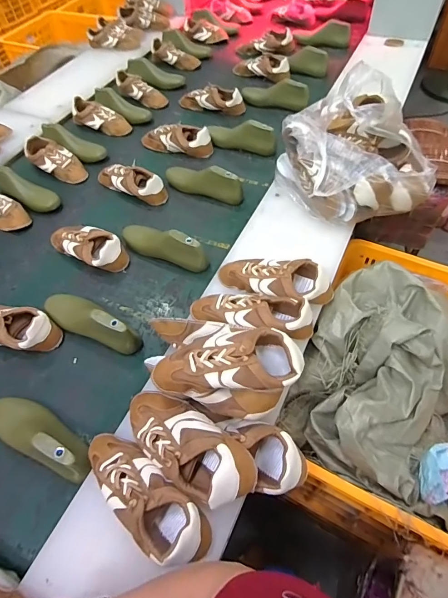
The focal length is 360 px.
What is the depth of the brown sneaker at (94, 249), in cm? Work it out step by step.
Edge pixels: (53, 232), (129, 261)
True span parallel to the image plane ≈ 20.7 cm
Apparent span = √((129 − 53)² + (261 − 232)²) = 81 px
Depth = focal length × true span / apparent span = 360 × 20.7 / 81 = 92.0 cm
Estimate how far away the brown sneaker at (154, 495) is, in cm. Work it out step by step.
Edge pixels: (89, 446), (201, 559)
True span parallel to the image plane ≈ 23.5 cm
Apparent span = √((201 − 89)² + (559 − 446)²) = 159 px
Depth = focal length × true span / apparent span = 360 × 23.5 / 159 = 53.2 cm
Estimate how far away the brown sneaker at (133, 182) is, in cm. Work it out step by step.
Edge pixels: (100, 171), (168, 198)
True span parallel to the image plane ≈ 21.2 cm
Apparent span = √((168 − 100)² + (198 − 171)²) = 73 px
Depth = focal length × true span / apparent span = 360 × 21.2 / 73 = 104.5 cm
